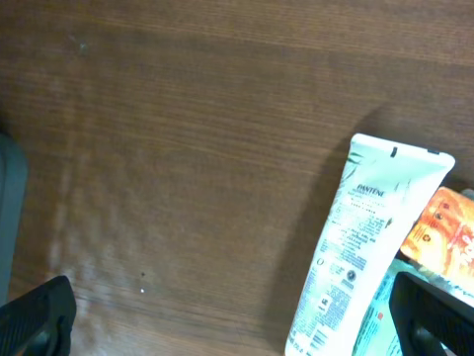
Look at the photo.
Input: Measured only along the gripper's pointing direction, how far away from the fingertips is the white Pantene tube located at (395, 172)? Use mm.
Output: 138
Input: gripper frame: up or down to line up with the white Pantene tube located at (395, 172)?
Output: down
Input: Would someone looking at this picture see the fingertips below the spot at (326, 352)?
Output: no
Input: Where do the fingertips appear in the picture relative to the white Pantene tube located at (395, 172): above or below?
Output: below
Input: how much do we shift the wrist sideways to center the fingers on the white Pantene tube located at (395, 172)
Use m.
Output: 0.116 right
